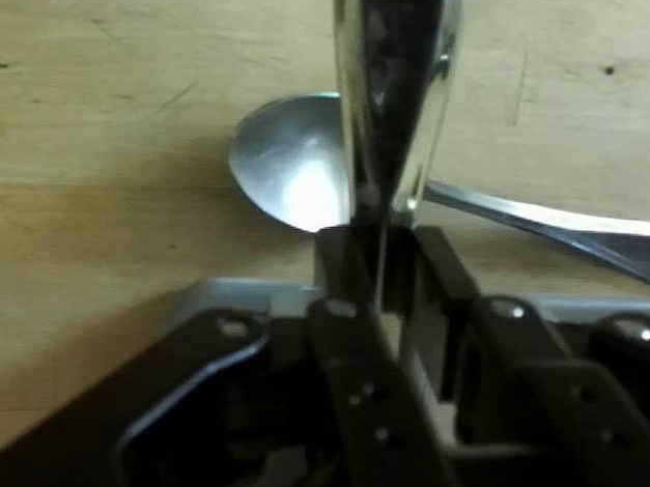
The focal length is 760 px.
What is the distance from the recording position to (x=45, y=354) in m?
0.221

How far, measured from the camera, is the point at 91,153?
0.685 feet

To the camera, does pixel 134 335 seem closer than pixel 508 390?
No

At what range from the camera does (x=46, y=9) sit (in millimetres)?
194

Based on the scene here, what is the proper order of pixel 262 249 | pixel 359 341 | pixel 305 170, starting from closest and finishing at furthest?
pixel 359 341
pixel 305 170
pixel 262 249

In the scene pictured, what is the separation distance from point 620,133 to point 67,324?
0.615ft

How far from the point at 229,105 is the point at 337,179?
3.8 centimetres

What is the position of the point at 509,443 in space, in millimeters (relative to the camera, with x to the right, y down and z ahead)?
(25, 28, 111)

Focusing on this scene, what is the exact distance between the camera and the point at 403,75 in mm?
161

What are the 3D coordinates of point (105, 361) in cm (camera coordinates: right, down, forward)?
(-6.7, 3.6, 22.8)

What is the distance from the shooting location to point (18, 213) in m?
0.207

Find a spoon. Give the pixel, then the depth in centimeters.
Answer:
(283, 156), 20.5 centimeters

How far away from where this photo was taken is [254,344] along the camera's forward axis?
0.117 meters

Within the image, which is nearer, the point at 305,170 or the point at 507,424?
the point at 507,424

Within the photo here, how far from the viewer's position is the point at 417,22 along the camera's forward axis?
0.158m

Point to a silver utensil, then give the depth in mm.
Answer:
[398, 17], 158 mm

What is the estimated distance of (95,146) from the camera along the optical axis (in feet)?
0.684

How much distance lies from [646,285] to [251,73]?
0.160 meters

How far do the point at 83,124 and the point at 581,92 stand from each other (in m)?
0.157
